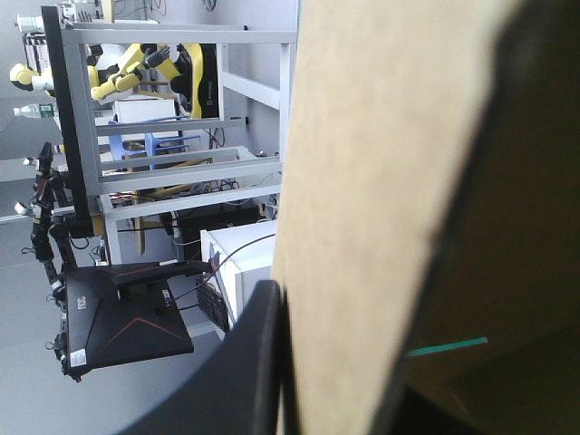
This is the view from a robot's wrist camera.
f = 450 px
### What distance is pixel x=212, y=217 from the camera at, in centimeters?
211.1 centimeters

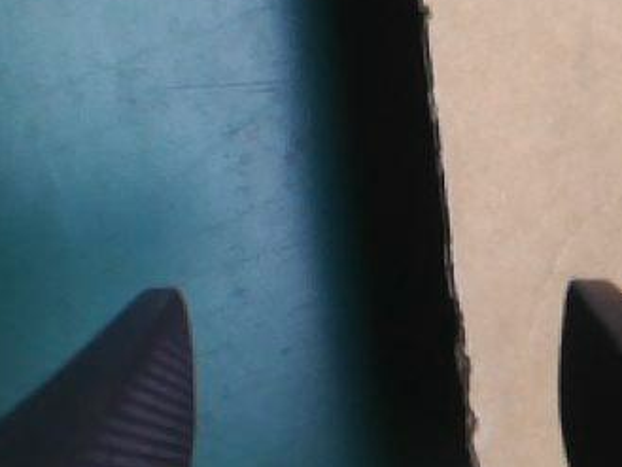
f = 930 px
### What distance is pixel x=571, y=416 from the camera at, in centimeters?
11.6 centimeters

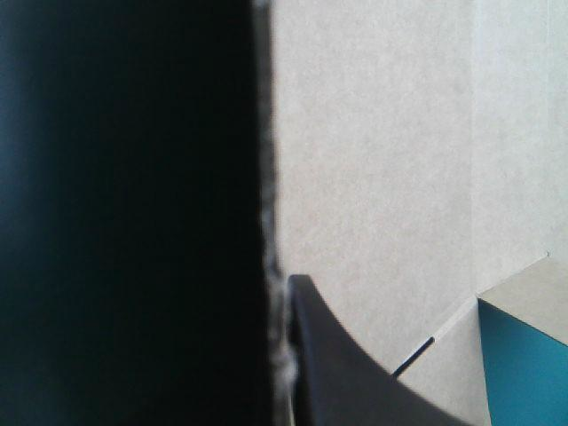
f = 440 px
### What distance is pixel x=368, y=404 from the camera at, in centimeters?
6.3 centimeters

